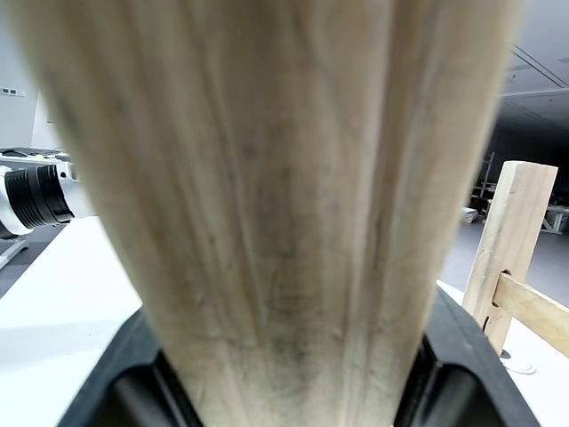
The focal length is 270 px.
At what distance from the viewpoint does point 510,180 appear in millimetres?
239

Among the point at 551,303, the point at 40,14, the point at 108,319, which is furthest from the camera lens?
the point at 108,319

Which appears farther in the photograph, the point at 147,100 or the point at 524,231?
the point at 524,231

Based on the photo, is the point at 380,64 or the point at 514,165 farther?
the point at 514,165

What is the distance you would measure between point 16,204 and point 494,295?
1.502 ft

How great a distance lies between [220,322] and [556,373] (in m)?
0.434

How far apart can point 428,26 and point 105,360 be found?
80 mm

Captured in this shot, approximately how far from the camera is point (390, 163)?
4.2 cm

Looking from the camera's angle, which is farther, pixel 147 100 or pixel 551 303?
pixel 551 303

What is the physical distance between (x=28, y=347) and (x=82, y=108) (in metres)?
0.364

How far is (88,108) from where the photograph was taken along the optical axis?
3.7 cm

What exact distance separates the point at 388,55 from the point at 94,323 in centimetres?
39.9

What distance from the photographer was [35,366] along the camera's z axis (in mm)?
251

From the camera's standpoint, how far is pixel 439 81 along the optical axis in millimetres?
37

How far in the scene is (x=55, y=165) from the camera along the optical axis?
25.5 cm

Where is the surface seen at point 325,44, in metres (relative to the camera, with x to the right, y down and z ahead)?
(0.004, -0.024, 0.035)

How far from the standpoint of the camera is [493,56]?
3.6 cm

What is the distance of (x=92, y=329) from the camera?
30.8 cm

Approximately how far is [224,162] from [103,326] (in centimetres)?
36.9

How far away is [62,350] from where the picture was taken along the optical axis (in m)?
0.273

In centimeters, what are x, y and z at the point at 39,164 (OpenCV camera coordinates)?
(-24.4, -6.1, 25.9)

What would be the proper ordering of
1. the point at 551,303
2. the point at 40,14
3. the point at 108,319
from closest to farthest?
the point at 40,14 < the point at 551,303 < the point at 108,319

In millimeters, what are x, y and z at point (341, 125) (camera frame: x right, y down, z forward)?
(7, -15, 39)
